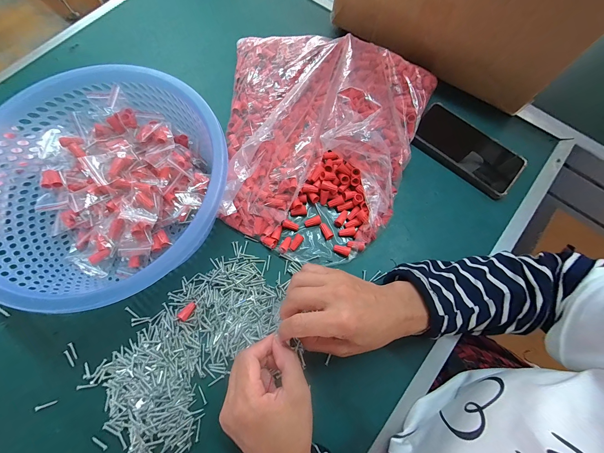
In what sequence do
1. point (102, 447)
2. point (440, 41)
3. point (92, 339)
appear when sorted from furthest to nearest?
1. point (440, 41)
2. point (92, 339)
3. point (102, 447)

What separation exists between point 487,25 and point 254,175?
14.72 inches

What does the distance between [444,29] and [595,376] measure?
435 millimetres

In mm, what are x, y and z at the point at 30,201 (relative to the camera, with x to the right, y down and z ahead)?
(-336, -31, 317)

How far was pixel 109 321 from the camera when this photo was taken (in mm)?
312

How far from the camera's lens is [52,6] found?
145.6cm

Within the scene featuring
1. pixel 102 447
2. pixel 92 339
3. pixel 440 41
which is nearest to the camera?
pixel 102 447

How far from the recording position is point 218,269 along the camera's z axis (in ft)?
1.090

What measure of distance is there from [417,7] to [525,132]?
24.7 centimetres

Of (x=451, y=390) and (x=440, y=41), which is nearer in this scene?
(x=451, y=390)

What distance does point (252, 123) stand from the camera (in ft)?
1.197

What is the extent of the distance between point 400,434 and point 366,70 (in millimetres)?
484

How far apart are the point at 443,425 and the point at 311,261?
0.210 metres

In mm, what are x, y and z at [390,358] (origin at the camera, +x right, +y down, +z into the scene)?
(105, 155, 302)

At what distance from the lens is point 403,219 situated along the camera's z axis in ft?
1.178

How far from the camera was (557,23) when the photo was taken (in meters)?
0.306

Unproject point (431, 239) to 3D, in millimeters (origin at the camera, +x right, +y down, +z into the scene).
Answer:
(179, 18, 352)

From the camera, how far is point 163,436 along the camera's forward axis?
279 mm

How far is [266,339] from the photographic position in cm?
25.7

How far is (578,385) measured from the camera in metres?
0.201

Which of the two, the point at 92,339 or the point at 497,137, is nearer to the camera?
the point at 92,339

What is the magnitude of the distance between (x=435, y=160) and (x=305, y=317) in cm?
30.9

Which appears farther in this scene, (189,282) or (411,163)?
(411,163)
